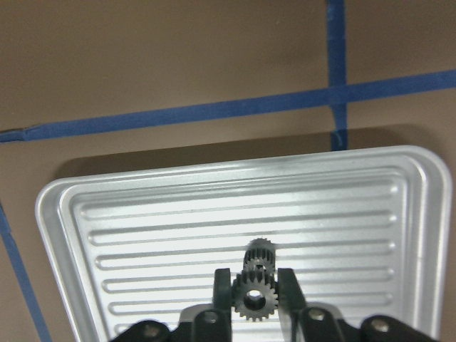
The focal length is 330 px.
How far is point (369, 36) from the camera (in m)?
0.179
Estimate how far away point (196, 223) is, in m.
0.222
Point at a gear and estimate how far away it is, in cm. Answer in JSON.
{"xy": [255, 301], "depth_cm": 13.9}
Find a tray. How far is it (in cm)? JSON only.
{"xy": [137, 241], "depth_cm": 23.2}
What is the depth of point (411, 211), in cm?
20.4
